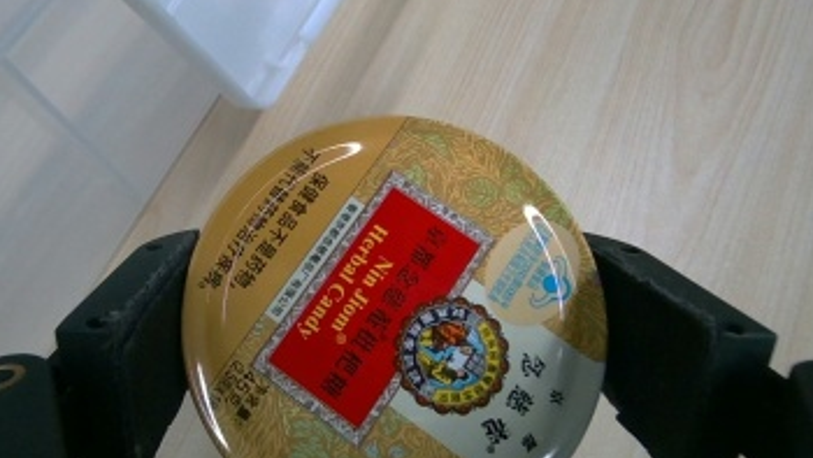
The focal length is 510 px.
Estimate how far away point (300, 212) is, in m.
0.080
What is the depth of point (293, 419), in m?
0.073
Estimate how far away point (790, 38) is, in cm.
20.6
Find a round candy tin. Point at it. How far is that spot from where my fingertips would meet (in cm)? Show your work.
Where the fingertips would meet: pixel (382, 263), depth ≈ 11.4 cm
Round candy tin: pixel (396, 317), depth ≈ 7.6 cm
Ahead = object depth - fingertip depth = 7.6 - 11.4 = -3.8 cm
Right of the fingertips ≈ -0.1 cm
Down from the fingertips ≈ 0.6 cm
Straight-line distance = sqrt(ahead^2 + right^2 + down^2) = sqrt((-3.8)^2 + (-0.1)^2 + 0.6^2) = 3.8 cm
